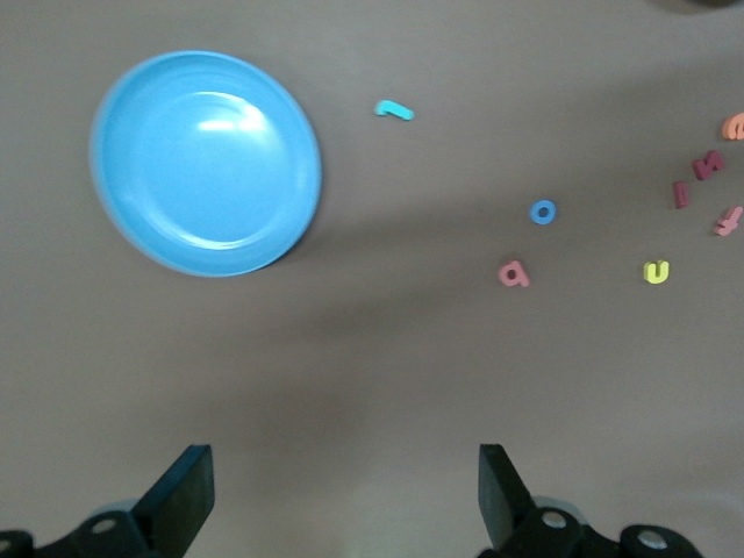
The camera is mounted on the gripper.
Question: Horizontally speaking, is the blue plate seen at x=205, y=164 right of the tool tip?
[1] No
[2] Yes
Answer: 1

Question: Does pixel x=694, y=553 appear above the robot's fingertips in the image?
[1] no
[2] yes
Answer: 1

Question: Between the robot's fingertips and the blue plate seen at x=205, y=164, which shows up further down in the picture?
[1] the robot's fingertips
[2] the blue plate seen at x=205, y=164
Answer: 1

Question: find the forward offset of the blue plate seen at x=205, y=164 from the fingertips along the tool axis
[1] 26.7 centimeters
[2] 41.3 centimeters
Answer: 1

